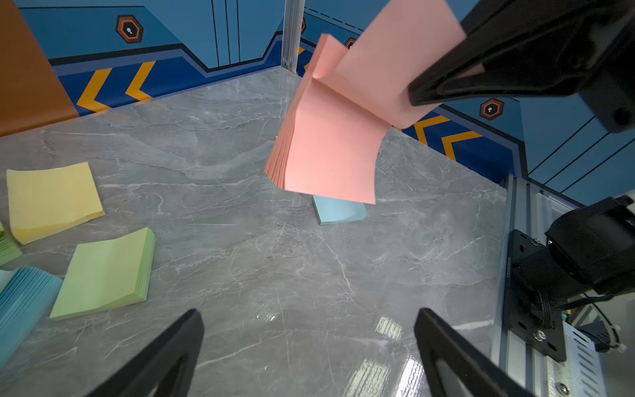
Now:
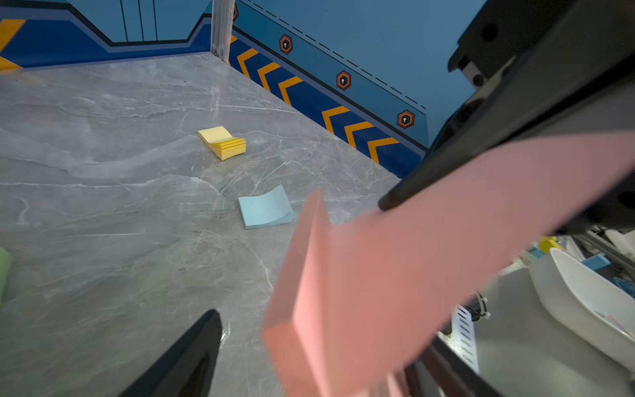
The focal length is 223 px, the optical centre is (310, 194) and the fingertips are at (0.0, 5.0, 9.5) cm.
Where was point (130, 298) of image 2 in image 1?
[232, 278]
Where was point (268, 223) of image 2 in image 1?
[341, 220]
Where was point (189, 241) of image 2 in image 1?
[274, 233]
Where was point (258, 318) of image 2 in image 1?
[336, 309]
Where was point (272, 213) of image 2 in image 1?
[345, 211]
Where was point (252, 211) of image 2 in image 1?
[326, 209]
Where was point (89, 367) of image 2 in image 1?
[208, 328]
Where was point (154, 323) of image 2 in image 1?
[251, 300]
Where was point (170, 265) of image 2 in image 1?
[259, 253]
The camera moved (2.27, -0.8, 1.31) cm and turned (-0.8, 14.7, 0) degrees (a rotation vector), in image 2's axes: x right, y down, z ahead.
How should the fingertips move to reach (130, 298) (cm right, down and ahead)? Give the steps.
Match in image 1: (232, 278)
Lens distortion: small
With the camera's turn undone = (232, 278) rotated by (0.8, -14.7, 0) degrees = (160, 286)
Parallax in x = 160 − 130 = 30 px
Pixels from centre = 160 − 310 = -150 px
Depth = (focal length × move right − pixels from centre × move ahead) / parallax = (223 × 2.27 − (-150) × 1.31) / 30 = (506.21 − (-196.5)) / 30 = 702.71 / 30 = 23.4 cm
Right of the camera ≈ -19.0 cm
Down from the camera ≈ 10.3 cm
From the fingertips = (right, down, depth) − fingertips = (-19.0, 10.3, 23.4) − (0.0, 5.0, 9.5) = (-19.0, 5.3, 13.9) cm
Is that point where the fingertips would close? no
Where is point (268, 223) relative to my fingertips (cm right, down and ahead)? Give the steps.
Match in image 1: (341, 220)
Lens distortion: small, but non-square pixels can throw off triangulation
Depth ≈ 34.5 cm
Right of the camera ≈ -6.6 cm
Down from the camera ≈ 4.1 cm
From the fingertips = (right, down, depth) − fingertips = (-6.6, 4.1, 34.5) − (0.0, 5.0, 9.5) = (-6.6, -0.9, 25.0) cm
Is that point where the fingertips would close? no
